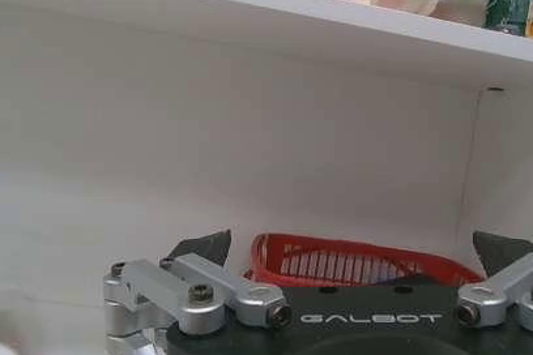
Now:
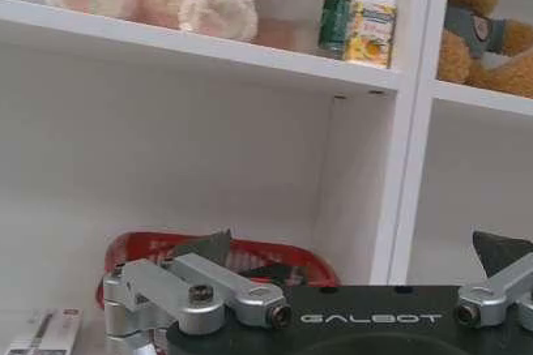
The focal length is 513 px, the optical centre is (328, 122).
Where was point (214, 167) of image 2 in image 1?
[351, 165]
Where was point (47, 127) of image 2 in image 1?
[179, 117]
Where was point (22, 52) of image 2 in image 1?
[156, 37]
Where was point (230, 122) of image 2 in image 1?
[369, 115]
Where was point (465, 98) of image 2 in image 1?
out of view
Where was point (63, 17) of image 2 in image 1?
out of view
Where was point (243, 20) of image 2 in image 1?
out of view
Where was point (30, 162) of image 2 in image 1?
[161, 154]
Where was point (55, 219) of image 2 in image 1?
[185, 216]
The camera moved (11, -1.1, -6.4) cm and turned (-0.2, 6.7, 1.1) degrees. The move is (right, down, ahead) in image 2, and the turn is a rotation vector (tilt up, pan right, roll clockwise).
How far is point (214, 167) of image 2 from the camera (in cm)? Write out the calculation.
In image 1: (351, 165)
Lens distortion: small
With the camera's turn undone = (351, 165) rotated by (0.2, -6.7, -1.1) degrees = (292, 163)
Parallax in x = 292 − 214 = 78 px
Pixels from centre = 292 − 328 = -36 px
Depth = (focal length × move right − pixels from centre × move ahead) ÷ parallax = (513 × 11 − (-36) × (-6.4)) ÷ 78 = (5643 − 230.4) ÷ 78 = 5412.6 ÷ 78 = 69.4 cm
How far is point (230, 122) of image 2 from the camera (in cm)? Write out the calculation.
In image 1: (369, 115)
Lens distortion: small
With the camera's turn undone = (369, 115) rotated by (0.2, -6.7, -1.1) degrees = (309, 113)
Parallax in x = 309 − 230 = 79 px
Pixels from centre = 309 − 328 = -19 px
Depth = (focal length × move right − pixels from centre × move ahead) ÷ parallax = (513 × 11 − (-19) × (-6.4)) ÷ 79 = (5643 − 121.6) ÷ 79 = 5521.4 ÷ 79 = 69.9 cm
